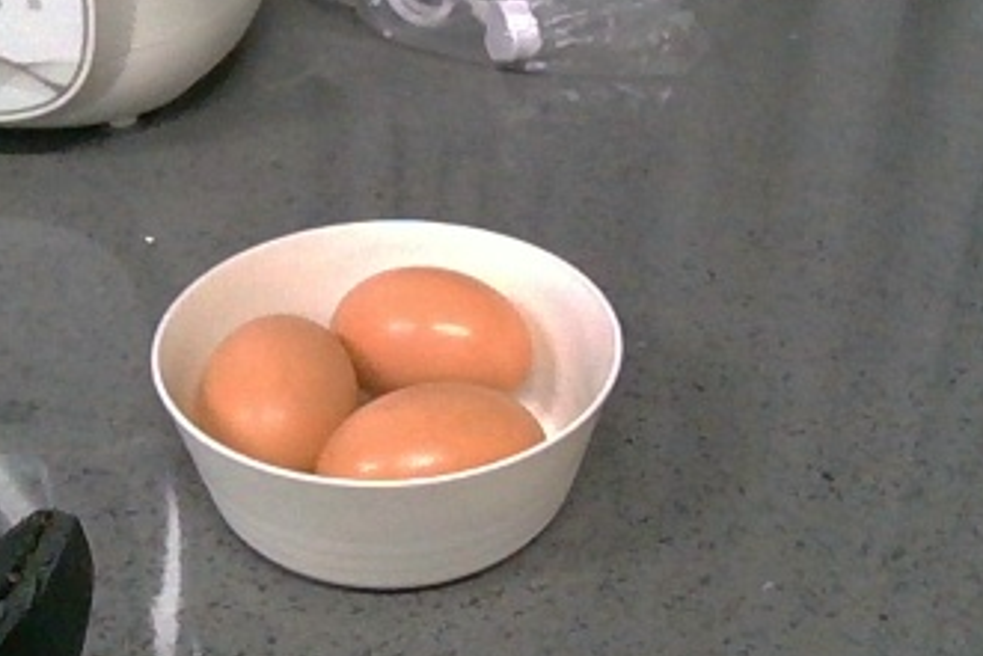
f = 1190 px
fingertip-to-round white bowl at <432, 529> lateral offset: left by 1.3 cm
camera-to-egg at <426, 428> distance: 27.5 cm
axial distance tip to the round white bowl: 12.9 cm
the egg at <426, 428> lateral displacement from the fingertips: left by 1.4 cm
